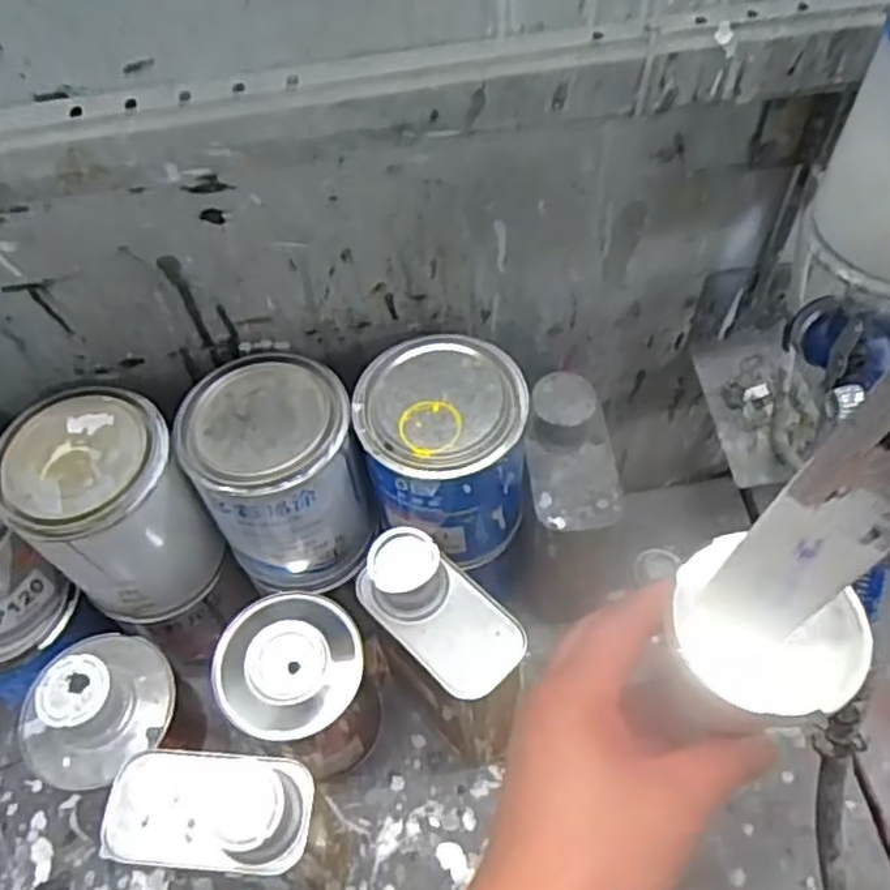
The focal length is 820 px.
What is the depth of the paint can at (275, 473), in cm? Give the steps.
Endpoints: (272, 353), (272, 592)
Real size ≈ 16.4 cm
Apparent size = 592 − 353 = 239 px
Distance from the camera = focal length × real size / apparent size = 820 × 16.4 / 239 = 56.3 cm
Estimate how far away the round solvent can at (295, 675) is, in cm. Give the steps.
Endpoints: (315, 595), (315, 779)
Real size ≈ 13.5 cm
Apparent size = 779 − 595 = 184 px
Distance from the camera = focal length × real size / apparent size = 820 × 13.5 / 184 = 60.2 cm
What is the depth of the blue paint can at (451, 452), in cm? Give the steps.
Endpoints: (463, 335), (465, 570)
Real size ≈ 16.2 cm
Apparent size = √((465 − 463)² + (570 − 335)²) = 235 px
Distance from the camera = focal length × real size / apparent size = 820 × 16.2 / 235 = 56.5 cm
